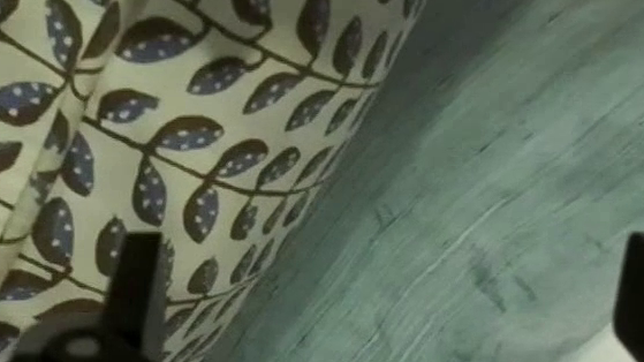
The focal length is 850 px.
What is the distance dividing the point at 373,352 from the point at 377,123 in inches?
3.53

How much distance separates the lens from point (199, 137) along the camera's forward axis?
0.778 ft

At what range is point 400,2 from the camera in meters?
0.263

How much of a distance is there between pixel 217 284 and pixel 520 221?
0.345ft

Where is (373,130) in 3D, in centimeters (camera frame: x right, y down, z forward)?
(2.0, -2.0, 34.1)

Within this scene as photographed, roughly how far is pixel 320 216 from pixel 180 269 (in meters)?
0.097

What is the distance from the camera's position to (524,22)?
1.049 feet

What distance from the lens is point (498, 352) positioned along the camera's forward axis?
320 mm

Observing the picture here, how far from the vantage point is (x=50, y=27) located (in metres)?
0.214

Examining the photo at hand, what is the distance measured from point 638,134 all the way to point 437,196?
0.069 m

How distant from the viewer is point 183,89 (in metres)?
0.225

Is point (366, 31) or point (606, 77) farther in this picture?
point (606, 77)

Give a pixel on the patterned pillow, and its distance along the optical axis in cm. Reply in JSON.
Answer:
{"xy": [37, 47], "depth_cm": 21.6}

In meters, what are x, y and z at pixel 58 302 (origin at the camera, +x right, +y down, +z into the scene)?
(-0.077, 0.035, 0.239)

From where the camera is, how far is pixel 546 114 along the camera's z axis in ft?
0.979

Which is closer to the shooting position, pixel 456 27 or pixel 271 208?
pixel 271 208

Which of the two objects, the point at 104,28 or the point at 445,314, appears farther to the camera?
the point at 445,314

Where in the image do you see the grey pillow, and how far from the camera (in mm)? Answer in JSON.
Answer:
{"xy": [521, 186], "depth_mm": 297}

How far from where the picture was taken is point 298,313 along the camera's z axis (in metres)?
0.341
